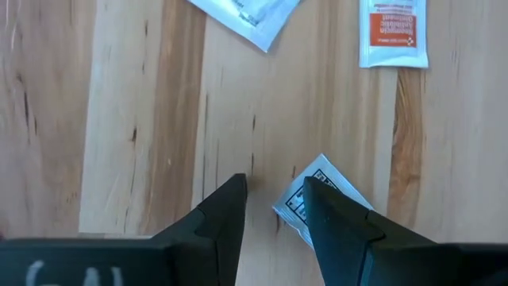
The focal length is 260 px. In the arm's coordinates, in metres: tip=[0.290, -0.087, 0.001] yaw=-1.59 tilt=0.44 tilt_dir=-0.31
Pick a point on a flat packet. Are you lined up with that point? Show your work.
Flat packet: pixel (295, 200)
Spot straight below the gripper: (276, 188)
Error right in the image ≈ 0.009 m
Error up in the image ≈ -0.006 m
Image right, in the arm's axes = (cos(yaw), sin(yaw)) = (cos(-1.59), sin(-1.59)) = (-0.019, -1.000)
Image up, in the arm's axes = (-sin(yaw), cos(yaw)) = (1.000, -0.019)
Move = error right × image right + error up × image up = 0.009 × (-0.019, -1.000) + (-0.006) × (1.000, -0.019) = (-0.006, -0.009) m
Goal = tip + move = (0.290, -0.087) + (-0.006, -0.009) = (0.284, -0.096) m
Length of the move = √((-0.006)² + (-0.009)²) = 0.011 m
Lined up (within 0.02 m)? 0.011 < 0.02, so yes
